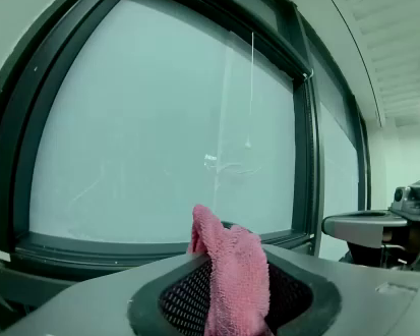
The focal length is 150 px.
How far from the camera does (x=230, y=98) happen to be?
42.0 centimetres

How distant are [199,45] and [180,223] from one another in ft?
1.548

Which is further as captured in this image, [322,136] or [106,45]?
[322,136]

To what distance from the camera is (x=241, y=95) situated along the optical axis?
442mm

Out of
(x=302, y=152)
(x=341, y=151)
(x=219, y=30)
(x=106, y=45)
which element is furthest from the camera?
(x=341, y=151)

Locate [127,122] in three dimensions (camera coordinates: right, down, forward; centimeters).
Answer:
(-16.6, -9.0, 28.5)

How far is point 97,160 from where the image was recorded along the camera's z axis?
0.845 feet

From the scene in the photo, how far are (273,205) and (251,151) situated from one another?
0.733ft

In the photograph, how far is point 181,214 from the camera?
1.128 ft

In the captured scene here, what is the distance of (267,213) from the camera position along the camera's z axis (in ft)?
1.653

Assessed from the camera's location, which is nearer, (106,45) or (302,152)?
(106,45)

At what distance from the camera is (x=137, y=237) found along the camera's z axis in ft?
0.961

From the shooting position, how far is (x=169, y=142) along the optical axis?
1.088 feet

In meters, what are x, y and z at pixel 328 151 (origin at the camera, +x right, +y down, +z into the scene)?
(0.746, -0.106, 0.803)

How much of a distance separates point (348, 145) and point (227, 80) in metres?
1.511

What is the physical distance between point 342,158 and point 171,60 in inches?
53.72

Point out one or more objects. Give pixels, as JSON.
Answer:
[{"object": "cloth", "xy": [236, 282]}]

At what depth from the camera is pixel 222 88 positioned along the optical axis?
0.405 meters
